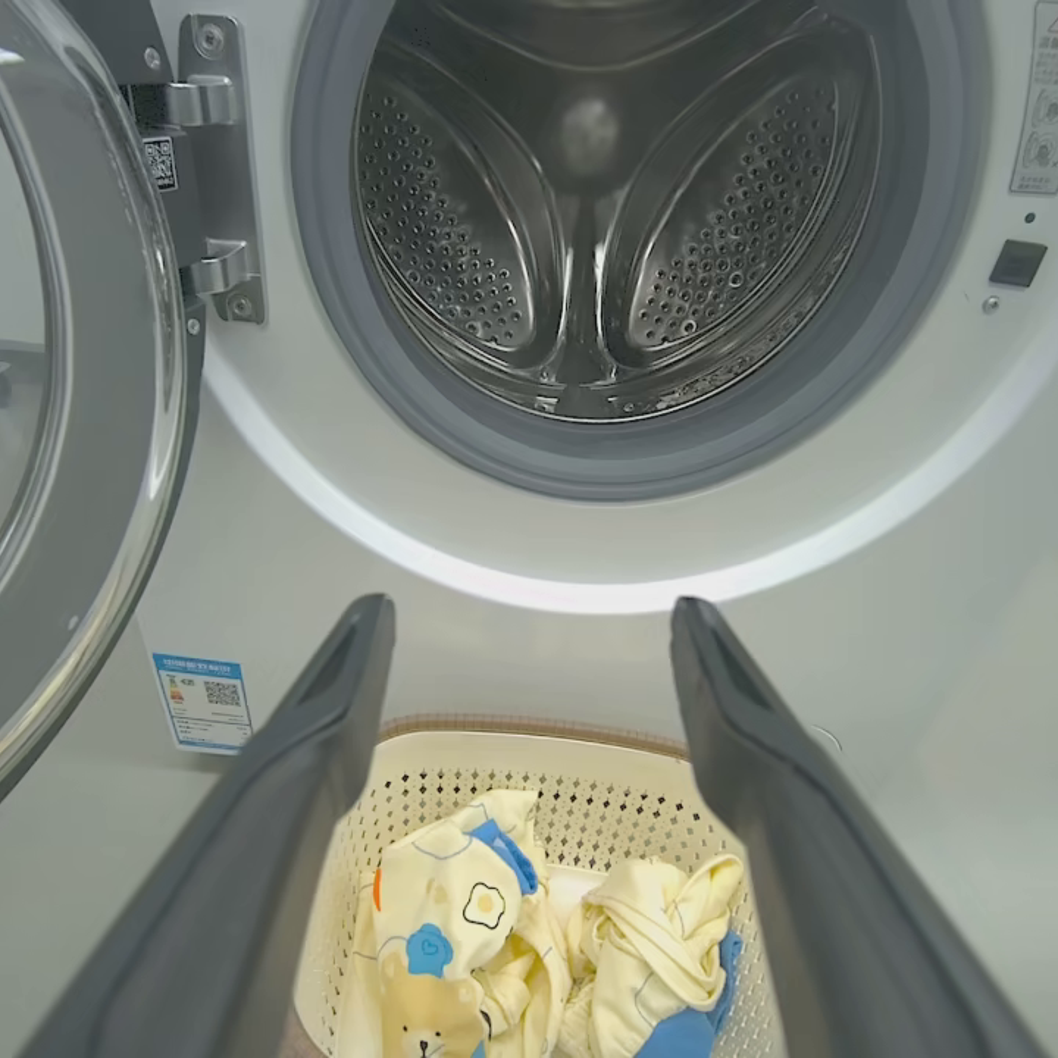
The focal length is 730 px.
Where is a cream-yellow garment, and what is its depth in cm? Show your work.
Location: (650, 923)
Endpoints: (568, 950), (717, 961)
Apparent size = √((717 − 568)² + (961 − 950)²) = 149 px
Actual size ≈ 9.1 cm
Distance = focal length × actual size ÷ apparent size = 730 × 9.1 ÷ 149 = 44.6 cm
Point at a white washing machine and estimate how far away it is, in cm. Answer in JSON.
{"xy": [669, 296], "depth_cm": 41.1}
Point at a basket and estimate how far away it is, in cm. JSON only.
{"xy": [623, 810], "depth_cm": 52.5}
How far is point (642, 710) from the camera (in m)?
0.531
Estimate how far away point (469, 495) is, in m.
0.454
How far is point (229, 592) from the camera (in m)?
0.481
